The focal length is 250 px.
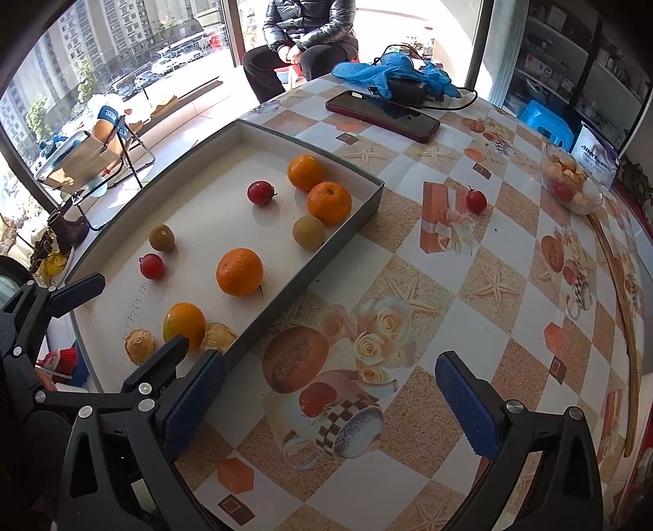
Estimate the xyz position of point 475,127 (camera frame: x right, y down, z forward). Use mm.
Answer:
(236, -245, 301)

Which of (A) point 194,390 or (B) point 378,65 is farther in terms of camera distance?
(B) point 378,65

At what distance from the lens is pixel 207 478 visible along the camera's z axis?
5.02 inches

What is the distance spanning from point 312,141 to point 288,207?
0.113 m

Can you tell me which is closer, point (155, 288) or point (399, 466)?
point (399, 466)

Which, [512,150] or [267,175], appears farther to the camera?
[512,150]

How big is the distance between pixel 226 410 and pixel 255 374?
3.6 centimetres

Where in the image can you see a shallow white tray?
[347, 241]

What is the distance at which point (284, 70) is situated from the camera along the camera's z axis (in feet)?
3.598

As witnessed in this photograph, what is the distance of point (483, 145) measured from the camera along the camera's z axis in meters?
0.278

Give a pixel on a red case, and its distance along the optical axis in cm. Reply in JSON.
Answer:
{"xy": [383, 115], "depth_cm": 28.7}

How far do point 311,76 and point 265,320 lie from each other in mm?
1200

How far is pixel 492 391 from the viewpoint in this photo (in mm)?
72

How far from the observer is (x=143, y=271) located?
0.579 ft

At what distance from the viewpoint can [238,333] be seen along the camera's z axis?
0.174 metres

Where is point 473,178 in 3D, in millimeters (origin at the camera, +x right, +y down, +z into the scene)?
(169, -118, 244)

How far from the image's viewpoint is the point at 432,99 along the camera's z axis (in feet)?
0.996

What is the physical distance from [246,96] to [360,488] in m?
2.035

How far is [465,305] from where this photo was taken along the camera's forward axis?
182 millimetres
